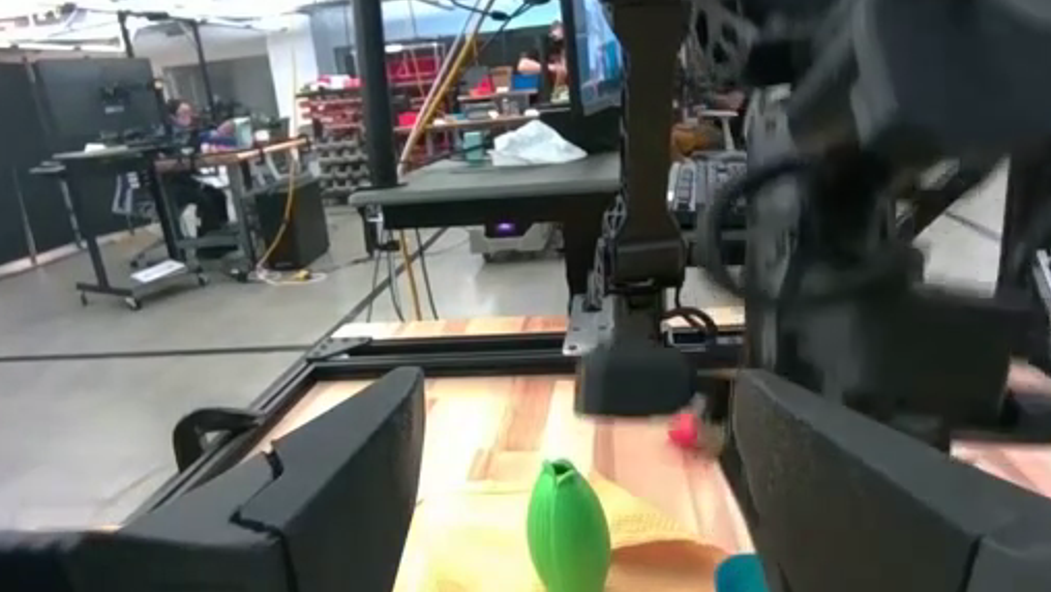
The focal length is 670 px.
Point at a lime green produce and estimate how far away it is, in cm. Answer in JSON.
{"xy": [565, 535], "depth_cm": 38.2}
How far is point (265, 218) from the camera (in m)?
4.609
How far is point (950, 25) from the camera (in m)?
0.179
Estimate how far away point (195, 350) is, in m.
3.478
